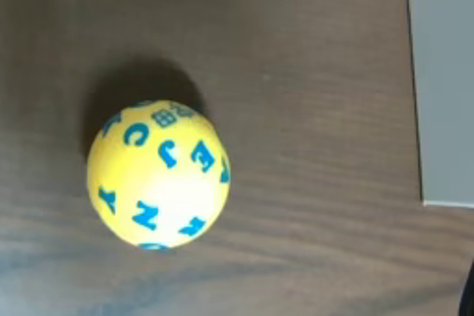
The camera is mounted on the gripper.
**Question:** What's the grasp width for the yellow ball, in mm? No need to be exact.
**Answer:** 62 mm or so.

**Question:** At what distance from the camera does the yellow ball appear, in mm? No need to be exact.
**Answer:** Somewhere near 250 mm.

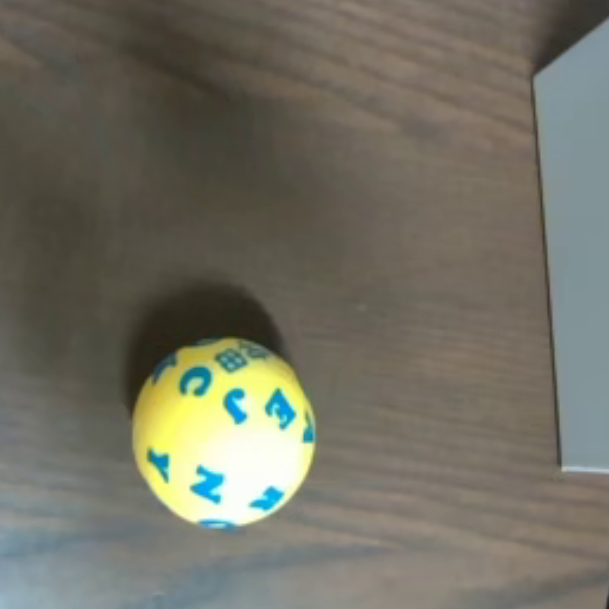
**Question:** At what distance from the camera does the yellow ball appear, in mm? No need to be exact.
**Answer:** Somewhere near 250 mm.

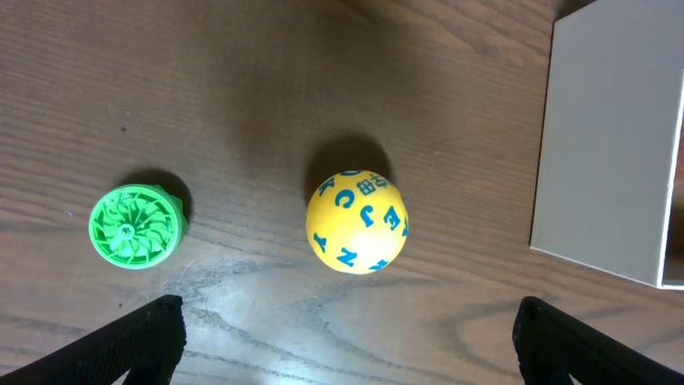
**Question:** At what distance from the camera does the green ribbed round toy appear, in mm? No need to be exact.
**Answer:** Somewhere near 205 mm.

